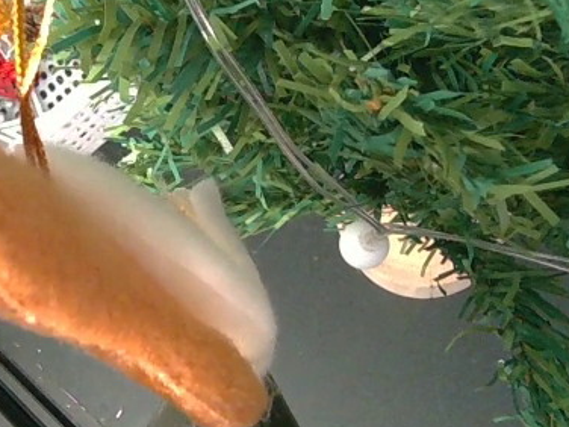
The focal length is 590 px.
Operator: Give me the range from the camera to the spot at pixel 171,26. Answer in cm. Roughly is fine.
Robot: approximately 12 centimeters
Operator: What is the distance between the camera and the spot at pixel 442,31? Answer in cm. Roughly is fine.
Robot: approximately 10 centimeters
Operator: how far away is the spot at pixel 477,50 from the camera in this shot
Answer in cm. Roughly is fine.
Robot: approximately 11 centimeters
Operator: Where along the depth axis is the spot at pixel 135,64, counting from the camera? Answer in cm. Roughly is fine.
Robot: approximately 11 centimeters
Operator: Distance of the spot at pixel 96,23 from the lens? Answer in cm. Roughly is fine.
Robot: approximately 10 centimeters
